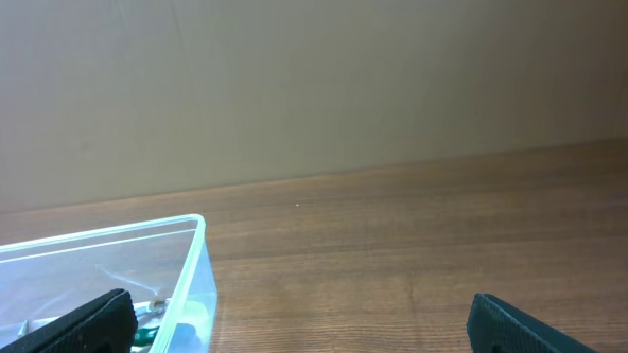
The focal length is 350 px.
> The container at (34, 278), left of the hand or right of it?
left
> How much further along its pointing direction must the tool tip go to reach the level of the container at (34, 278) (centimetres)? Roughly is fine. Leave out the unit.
22
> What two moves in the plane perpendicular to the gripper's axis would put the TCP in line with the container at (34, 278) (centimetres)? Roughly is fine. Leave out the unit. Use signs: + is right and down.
[-29, 17]
